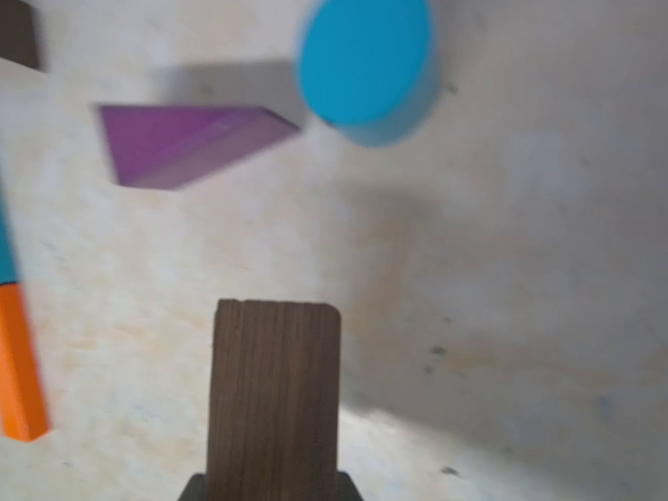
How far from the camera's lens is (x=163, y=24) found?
0.403ft

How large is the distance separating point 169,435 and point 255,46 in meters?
0.15

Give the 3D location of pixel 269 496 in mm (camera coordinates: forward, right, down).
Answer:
(64, -13, 46)

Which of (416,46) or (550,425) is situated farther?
(550,425)

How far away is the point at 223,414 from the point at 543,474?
93 millimetres

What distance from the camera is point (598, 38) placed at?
92mm

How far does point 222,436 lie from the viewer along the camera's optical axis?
0.214ft

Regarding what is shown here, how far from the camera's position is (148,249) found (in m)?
0.14

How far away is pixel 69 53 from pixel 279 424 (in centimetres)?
16.9

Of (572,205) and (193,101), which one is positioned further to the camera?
(193,101)

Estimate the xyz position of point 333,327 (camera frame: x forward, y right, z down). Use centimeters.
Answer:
(7.1, -0.1, 1.5)

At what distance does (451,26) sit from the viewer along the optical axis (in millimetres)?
99

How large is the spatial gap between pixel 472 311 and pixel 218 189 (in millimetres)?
90

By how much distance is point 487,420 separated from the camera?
0.11 metres

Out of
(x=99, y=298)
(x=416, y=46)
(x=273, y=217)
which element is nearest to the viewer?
(x=416, y=46)

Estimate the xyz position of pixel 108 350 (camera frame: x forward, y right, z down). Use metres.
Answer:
(0.152, -0.113, 0.046)

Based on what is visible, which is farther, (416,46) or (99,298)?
(99,298)

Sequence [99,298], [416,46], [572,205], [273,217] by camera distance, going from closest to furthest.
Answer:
[416,46] → [572,205] → [273,217] → [99,298]

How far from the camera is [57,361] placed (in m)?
0.17

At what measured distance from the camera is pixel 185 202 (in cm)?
12.8

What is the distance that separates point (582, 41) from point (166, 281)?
0.14 meters

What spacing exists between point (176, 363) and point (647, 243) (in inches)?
6.05

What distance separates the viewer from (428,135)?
10.3 cm
